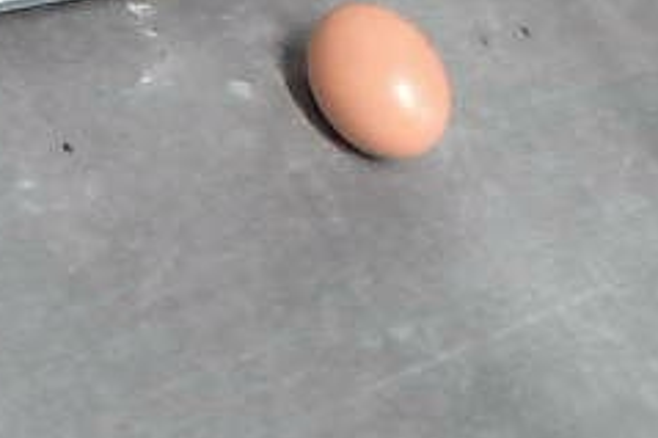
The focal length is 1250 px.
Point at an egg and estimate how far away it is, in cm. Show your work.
Pixel: (378, 81)
Endpoints: (321, 22), (438, 139)
Apparent size = sqrt((438 - 321)**2 + (139 - 22)**2) = 165 px
True size ~ 5.8 cm
Depth = focal length * true size / apparent size = 1250 * 5.8 / 165 = 43.9 cm
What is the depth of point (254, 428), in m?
0.370
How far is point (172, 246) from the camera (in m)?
0.391
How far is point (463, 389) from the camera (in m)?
0.408
